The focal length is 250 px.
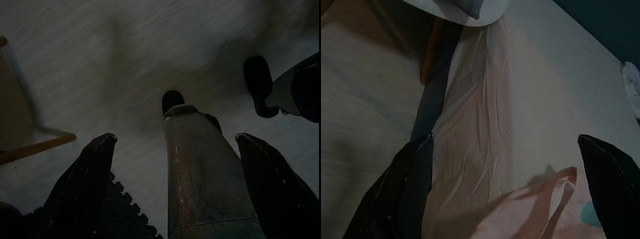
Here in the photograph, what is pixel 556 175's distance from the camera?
0.41 m

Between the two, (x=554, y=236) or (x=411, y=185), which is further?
(x=554, y=236)

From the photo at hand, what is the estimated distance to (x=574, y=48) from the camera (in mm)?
829

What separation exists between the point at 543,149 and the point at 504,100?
124 millimetres

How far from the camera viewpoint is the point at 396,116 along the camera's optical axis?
2.710 ft

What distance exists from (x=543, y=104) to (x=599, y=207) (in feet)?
1.55

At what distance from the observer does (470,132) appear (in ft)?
1.66

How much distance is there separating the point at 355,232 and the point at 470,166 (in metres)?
0.40

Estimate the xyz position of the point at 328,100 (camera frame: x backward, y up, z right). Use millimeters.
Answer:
(-720, 56, -437)

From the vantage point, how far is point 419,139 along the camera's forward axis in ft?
0.34

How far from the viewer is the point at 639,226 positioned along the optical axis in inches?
2.80

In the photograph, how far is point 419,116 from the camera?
0.83 meters

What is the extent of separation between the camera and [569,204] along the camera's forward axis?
1.224ft

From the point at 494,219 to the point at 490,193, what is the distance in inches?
1.72

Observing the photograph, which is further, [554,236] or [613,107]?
[613,107]

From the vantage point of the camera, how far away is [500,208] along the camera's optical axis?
377 mm

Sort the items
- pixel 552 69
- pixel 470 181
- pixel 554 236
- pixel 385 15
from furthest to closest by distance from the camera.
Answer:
pixel 385 15 → pixel 552 69 → pixel 470 181 → pixel 554 236

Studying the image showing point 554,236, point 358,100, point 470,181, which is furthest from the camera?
point 358,100

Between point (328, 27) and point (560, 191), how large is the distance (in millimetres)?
840

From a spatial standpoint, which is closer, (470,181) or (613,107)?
(470,181)

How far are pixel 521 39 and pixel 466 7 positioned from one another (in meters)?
0.19

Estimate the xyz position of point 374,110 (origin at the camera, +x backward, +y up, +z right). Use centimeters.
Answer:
(-79.0, 2.9, -33.4)

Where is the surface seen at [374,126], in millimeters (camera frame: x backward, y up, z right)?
(-775, -19, -327)
